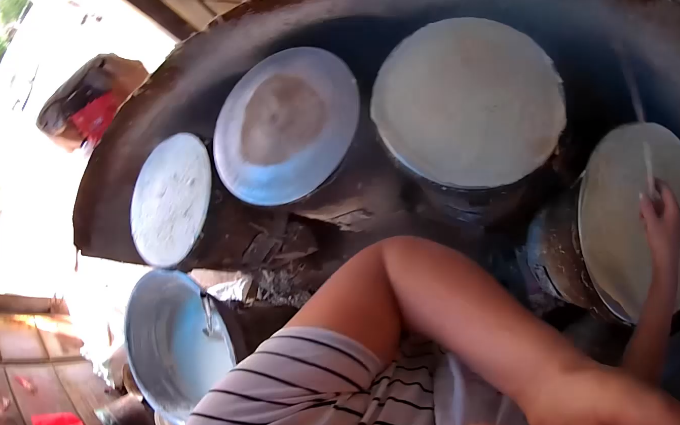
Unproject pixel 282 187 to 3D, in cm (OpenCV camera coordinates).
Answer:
(-11.6, -4.9, 62.6)

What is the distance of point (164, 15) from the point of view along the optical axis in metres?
1.47

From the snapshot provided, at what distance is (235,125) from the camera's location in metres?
0.70

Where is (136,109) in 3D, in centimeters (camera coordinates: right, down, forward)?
(-63.0, -30.8, 77.5)

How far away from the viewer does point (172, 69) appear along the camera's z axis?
71.8 centimetres

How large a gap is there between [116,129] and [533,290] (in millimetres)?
1446

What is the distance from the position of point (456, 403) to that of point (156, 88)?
98.0 centimetres

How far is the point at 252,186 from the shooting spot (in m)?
0.65

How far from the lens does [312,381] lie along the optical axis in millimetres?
173

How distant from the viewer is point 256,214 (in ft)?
2.83

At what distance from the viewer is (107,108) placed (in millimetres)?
1358

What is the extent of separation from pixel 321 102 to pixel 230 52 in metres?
0.40

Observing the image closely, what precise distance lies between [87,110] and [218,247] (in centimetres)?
139.2

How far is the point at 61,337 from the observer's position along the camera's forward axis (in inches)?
67.86

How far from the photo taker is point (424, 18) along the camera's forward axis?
0.72 metres

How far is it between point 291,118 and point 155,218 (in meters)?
0.48

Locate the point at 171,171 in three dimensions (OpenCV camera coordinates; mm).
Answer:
(-463, -104, 760)
